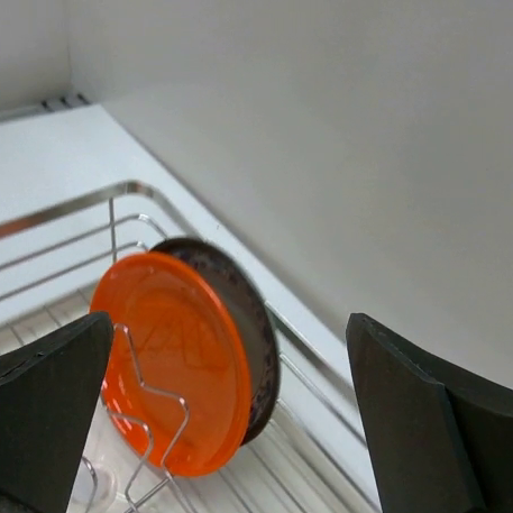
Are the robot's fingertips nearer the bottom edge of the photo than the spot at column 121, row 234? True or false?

true

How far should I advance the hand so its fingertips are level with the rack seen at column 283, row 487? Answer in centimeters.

around 0.6cm

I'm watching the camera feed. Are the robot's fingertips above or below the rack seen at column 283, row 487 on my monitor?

above

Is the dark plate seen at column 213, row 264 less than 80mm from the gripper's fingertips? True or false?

false

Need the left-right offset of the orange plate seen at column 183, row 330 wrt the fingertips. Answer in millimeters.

33mm to the left

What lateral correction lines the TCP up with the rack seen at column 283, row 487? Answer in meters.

0.036m to the right

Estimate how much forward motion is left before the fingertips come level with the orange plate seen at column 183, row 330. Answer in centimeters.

around 6.6cm

